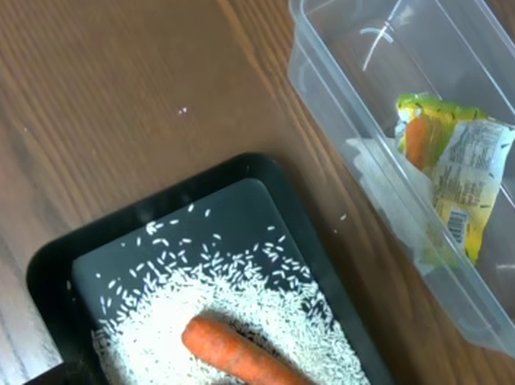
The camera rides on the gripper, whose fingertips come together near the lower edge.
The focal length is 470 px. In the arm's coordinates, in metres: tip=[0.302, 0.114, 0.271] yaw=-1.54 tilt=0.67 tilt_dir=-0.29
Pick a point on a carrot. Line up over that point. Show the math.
Carrot: at (214, 342)
Spot straight below the gripper: (227, 320)
Gap right in the picture ≈ -0.010 m
Gap up in the picture ≈ -0.014 m
Picture right, in the arm's axes = (cos(yaw), sin(yaw)) = (cos(-1.54), sin(-1.54)) = (0.031, -1.000)
Picture up, in the arm's axes = (-sin(yaw), cos(yaw)) = (1.000, 0.031)
Move = gap right × picture right + gap up × picture up = -0.010 × (0.031, -1.000) + (-0.014) × (1.000, 0.031) = (-0.014, 0.010) m
Goal = tip + move = (0.302, 0.114) + (-0.014, 0.010) = (0.288, 0.124) m
Length of the move = √((-0.014)² + 0.010²) = 0.017 m
Already lined up (within 0.02 m)? 0.017 < 0.02, so yes
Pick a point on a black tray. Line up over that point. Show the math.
Black tray: at (74, 254)
Spot straight below the gripper: (227, 320)
Gap right in the picture ≈ -0.112 m
Gap up in the picture ≈ 0.046 m
Picture right, in the arm's axes = (cos(yaw), sin(yaw)) = (cos(-1.54), sin(-1.54)) = (0.031, -1.000)
Picture up, in the arm's axes = (-sin(yaw), cos(yaw)) = (1.000, 0.031)
Move = gap right × picture right + gap up × picture up = -0.112 × (0.031, -1.000) + 0.046 × (1.000, 0.031) = (0.043, 0.113) m
Goal = tip + move = (0.302, 0.114) + (0.043, 0.113) = (0.345, 0.227) m
Length of the move = √(0.043² + 0.113²) = 0.121 m
Already lined up (within 0.02 m)? 0.121 ≥ 0.02, so no
